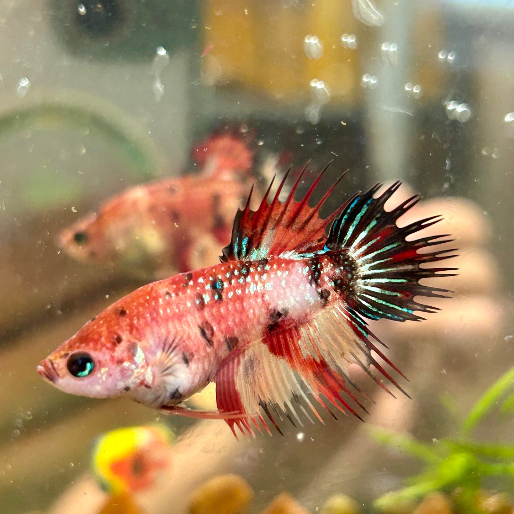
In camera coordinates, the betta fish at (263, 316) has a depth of 6.5 cm.
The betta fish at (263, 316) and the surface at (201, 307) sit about 0.8 cm from each other.
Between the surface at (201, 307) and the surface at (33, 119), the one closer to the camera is the surface at (201, 307).
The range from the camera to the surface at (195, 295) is 6.4 cm.
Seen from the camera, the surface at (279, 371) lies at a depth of 6.8 cm.
